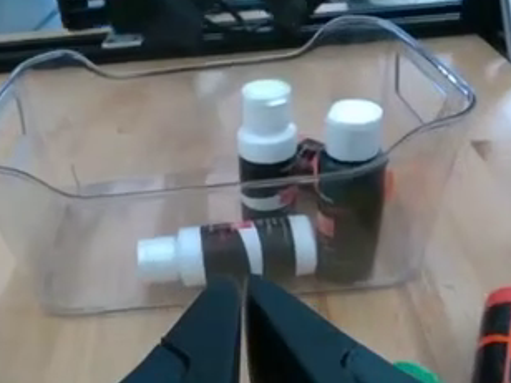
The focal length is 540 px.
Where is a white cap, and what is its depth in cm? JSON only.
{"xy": [355, 113], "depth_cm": 25.2}
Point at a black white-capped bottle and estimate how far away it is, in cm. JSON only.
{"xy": [267, 135], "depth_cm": 26.9}
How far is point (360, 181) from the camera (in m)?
0.233
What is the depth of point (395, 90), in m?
0.328
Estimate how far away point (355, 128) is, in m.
0.243
